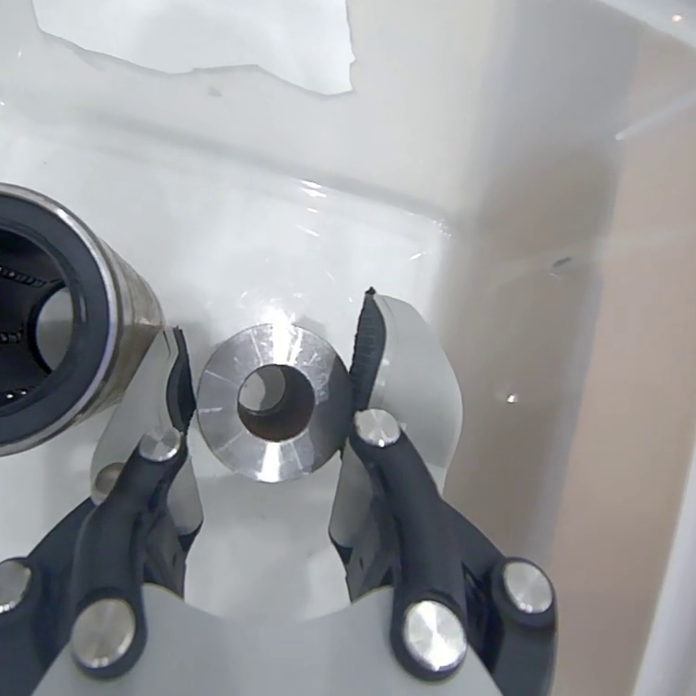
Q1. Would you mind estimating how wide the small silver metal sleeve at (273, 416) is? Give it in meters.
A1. That'd be about 0.036 meters.

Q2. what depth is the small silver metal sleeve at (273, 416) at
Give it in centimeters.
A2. About 10.9 centimeters.

